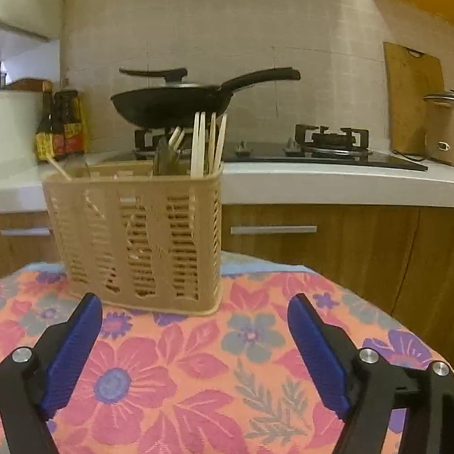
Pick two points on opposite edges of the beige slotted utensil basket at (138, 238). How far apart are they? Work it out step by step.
Real size ≈ 16.1 cm
Edges: (132, 162), (132, 307)
Apparent size = 307 - 162 = 145 px
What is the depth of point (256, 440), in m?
0.147
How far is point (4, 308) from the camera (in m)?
0.279
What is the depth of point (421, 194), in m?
0.379
